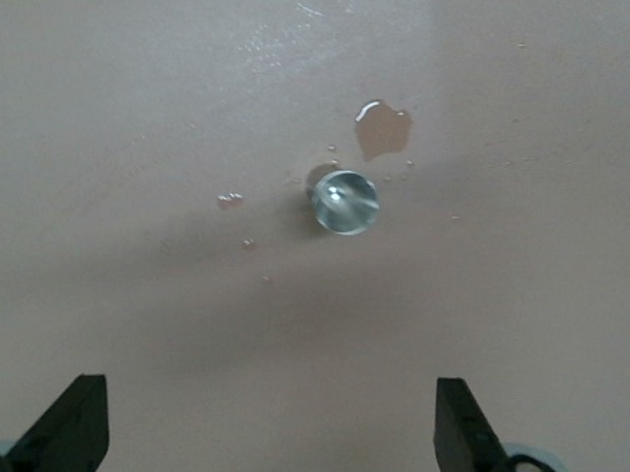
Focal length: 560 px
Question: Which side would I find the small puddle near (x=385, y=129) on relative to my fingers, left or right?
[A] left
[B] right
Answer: B

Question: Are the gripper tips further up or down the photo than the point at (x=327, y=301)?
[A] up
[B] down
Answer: B

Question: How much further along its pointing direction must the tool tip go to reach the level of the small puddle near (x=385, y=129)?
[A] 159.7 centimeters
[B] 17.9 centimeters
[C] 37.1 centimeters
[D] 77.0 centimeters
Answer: C

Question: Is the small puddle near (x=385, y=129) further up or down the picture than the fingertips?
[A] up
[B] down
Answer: A

